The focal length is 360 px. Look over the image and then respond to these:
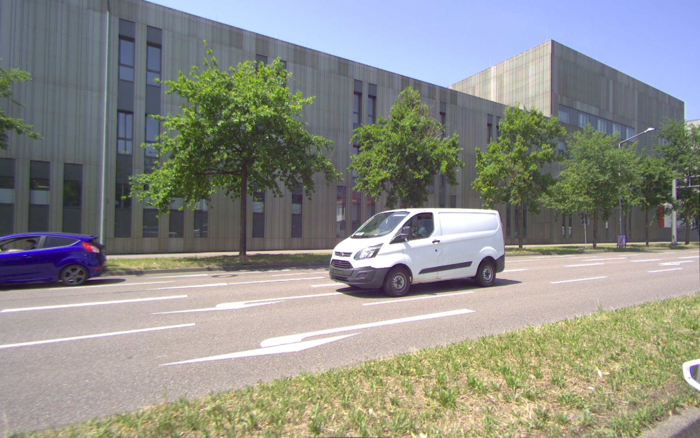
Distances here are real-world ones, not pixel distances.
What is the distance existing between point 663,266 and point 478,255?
31.7 feet

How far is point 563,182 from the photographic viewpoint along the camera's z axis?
1195 inches

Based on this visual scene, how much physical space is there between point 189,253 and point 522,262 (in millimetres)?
15760

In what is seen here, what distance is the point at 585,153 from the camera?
101ft

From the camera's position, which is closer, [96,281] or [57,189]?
[96,281]

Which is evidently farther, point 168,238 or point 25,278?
point 168,238

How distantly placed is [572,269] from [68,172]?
921 inches

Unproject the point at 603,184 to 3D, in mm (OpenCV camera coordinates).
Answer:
(20300, -2897, 29068)

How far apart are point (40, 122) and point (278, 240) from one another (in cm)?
1361

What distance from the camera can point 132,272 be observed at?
41.5 ft

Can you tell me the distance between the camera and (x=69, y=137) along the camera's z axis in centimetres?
1841

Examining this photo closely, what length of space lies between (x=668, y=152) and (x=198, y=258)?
50.5 m

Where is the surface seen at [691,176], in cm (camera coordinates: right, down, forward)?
(3900, -503, 4129)

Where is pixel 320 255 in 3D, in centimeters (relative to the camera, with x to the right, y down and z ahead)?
(-157, 155, 1728)

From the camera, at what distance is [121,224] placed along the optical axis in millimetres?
19521

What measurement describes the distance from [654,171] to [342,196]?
31229 millimetres

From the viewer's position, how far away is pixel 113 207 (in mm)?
19288

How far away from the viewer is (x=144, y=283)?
384 inches

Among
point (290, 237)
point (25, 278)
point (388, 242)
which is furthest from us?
point (290, 237)

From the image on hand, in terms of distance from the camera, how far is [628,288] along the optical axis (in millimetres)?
8362

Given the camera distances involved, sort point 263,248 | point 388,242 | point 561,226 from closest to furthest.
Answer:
point 388,242
point 263,248
point 561,226

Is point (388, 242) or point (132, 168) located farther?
point (132, 168)

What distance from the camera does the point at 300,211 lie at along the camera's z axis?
24841 millimetres
